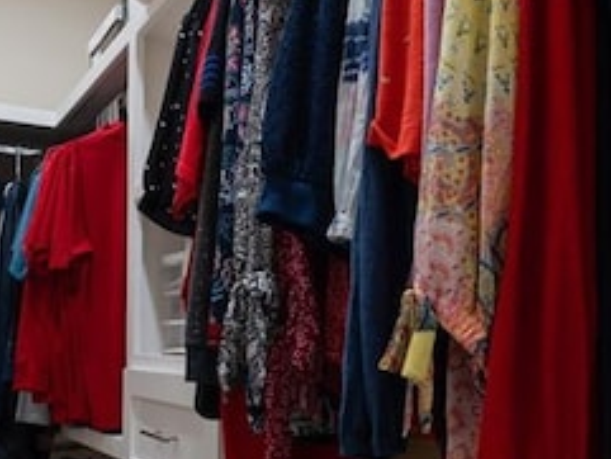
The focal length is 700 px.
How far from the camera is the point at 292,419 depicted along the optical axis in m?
0.79

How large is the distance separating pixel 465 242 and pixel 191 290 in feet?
1.54

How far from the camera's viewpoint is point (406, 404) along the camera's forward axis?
0.61 m

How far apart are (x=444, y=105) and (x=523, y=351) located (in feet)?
0.64

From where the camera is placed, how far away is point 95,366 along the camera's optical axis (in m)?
1.58

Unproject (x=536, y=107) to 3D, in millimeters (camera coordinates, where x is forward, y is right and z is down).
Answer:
(527, 160, -81)

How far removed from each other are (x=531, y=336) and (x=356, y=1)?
0.42 m

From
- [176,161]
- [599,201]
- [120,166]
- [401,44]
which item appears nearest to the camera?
[599,201]

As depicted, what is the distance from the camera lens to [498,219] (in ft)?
1.72

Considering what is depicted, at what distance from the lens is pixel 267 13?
87cm

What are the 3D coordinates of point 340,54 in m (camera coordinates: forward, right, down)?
(0.77, 0.03, -0.18)

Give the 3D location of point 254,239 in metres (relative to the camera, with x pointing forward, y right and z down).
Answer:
(0.80, -0.06, 0.02)

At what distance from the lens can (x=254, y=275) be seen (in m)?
0.78

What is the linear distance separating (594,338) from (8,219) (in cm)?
177

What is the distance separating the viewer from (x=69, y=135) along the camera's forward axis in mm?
2303

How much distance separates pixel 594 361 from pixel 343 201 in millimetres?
302

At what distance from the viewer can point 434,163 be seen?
1.83 ft

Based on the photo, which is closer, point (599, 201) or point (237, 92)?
point (599, 201)

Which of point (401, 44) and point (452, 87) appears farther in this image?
point (401, 44)

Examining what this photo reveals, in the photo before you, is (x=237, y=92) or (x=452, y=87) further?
(x=237, y=92)

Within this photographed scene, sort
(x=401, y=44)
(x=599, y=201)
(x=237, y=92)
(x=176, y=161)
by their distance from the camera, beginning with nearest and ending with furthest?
(x=599, y=201) < (x=401, y=44) < (x=237, y=92) < (x=176, y=161)

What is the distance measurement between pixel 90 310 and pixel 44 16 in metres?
1.46

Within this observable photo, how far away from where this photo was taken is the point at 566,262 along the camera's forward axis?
491mm
